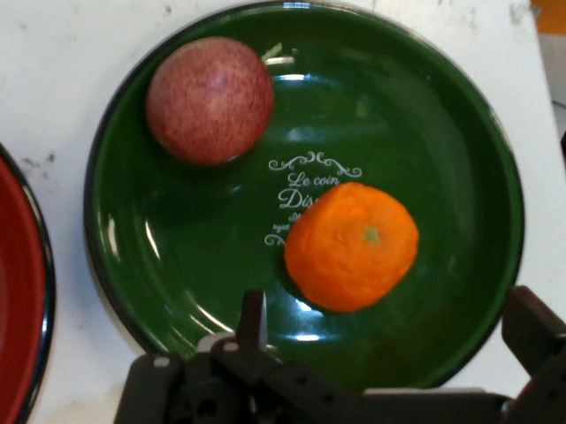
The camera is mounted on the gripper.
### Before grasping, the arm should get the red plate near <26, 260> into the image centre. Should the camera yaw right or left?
left

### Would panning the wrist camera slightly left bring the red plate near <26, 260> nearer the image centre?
yes

